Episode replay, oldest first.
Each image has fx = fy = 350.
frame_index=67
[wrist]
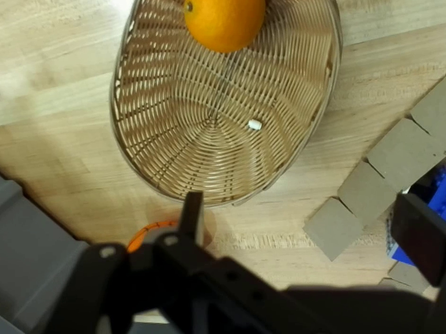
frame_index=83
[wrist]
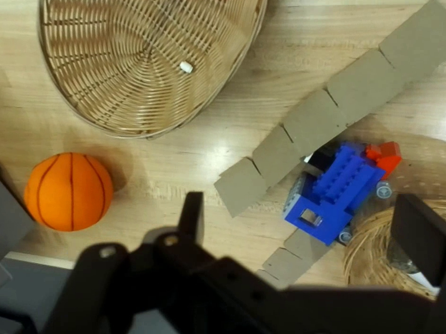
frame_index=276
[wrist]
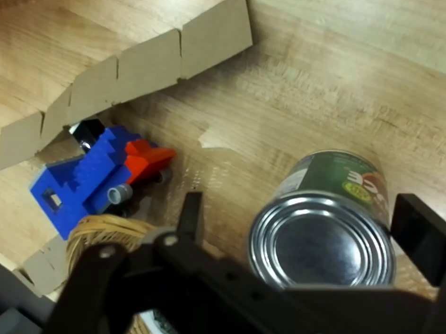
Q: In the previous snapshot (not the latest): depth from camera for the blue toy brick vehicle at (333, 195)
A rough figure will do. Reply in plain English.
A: That's 31 cm.
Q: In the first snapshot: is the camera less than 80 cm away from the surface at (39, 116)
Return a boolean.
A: True
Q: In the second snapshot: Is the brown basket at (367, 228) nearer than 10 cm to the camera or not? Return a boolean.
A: False
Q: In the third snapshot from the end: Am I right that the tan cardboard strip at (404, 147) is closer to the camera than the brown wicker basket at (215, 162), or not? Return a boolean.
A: True
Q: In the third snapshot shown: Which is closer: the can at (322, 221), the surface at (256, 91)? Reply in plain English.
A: The can at (322, 221), by the look of it.
